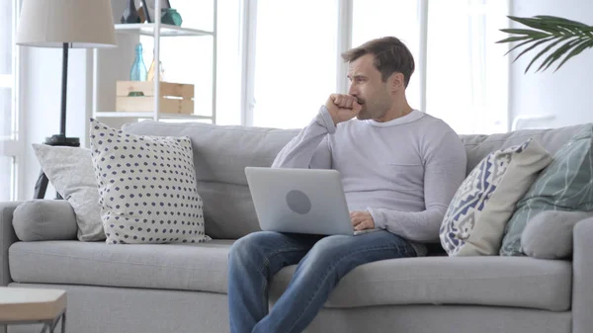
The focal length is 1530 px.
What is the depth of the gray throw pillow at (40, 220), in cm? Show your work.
Edges: (11, 221), (76, 218)
Actual size ≈ 22.4 cm
Size in pixels = √((76 − 11)² + (221 − 218)²) = 65 px
Distance from the camera = focal length × actual size / size in pixels = 1530 × 22.4 / 65 = 527.3 cm
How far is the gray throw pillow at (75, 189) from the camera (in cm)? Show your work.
Edges: (60, 146), (99, 241)
Actual size ≈ 37.9 cm
Size in pixels = √((99 − 60)² + (241 − 146)²) = 103 px
Distance from the camera = focal length × actual size / size in pixels = 1530 × 37.9 / 103 = 563.0 cm
